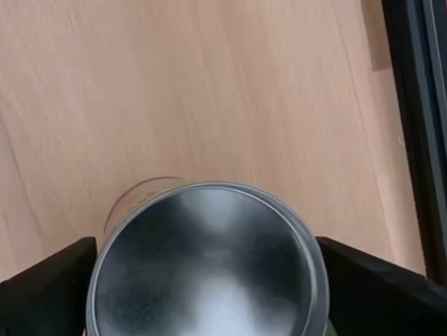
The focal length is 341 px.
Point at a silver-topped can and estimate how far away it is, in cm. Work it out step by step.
Location: (209, 283)
Opposite edges: (91, 277), (327, 277)
Span in the image = 327 - 91 = 236 px
Physical span ≈ 6.6 cm
Depth = focal length × physical span / span in the image = 341 × 6.6 / 236 = 9.5 cm
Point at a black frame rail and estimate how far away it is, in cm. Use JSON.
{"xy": [431, 136], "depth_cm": 24.1}
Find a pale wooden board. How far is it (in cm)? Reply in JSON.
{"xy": [157, 95], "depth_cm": 18.6}
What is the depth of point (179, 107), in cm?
18.8
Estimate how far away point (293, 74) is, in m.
0.196
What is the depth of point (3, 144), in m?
0.218
